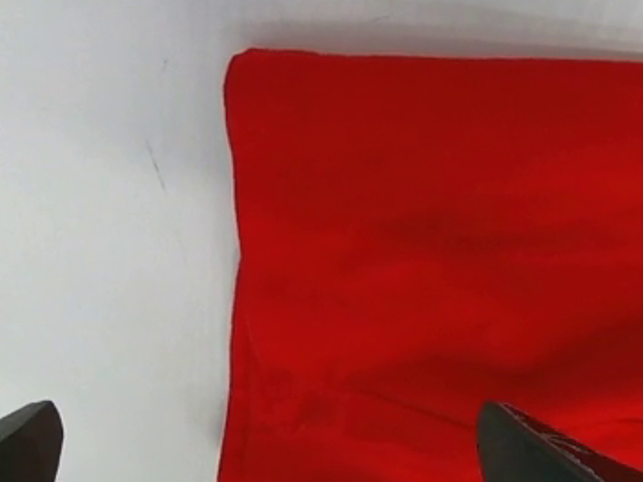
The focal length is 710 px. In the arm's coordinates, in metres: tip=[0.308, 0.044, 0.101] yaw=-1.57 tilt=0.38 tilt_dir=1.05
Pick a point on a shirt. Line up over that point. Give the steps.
Shirt: pixel (540, 305)
Spot straight below the gripper: (362, 220)
Offset right in the image ≈ 0.055 m
Offset up in the image ≈ -0.017 m
Image right, in the arm's axes = (cos(yaw), sin(yaw)) = (cos(-1.57), sin(-1.57)) = (0.001, -1.000)
Image up, in the arm's axes = (-sin(yaw), cos(yaw)) = (1.000, 0.001)
Move = offset right × image right + offset up × image up = 0.055 × (0.001, -1.000) + (-0.017) × (1.000, 0.001) = (-0.017, -0.055) m
Target = tip + move = (0.308, 0.044) + (-0.017, -0.055) = (0.291, -0.011) m
Length of the move = √((-0.017)² + (-0.055)²) = 0.058 m
Lined up to begin with (within 0.02 m)? 0.058 ≥ 0.02, so no
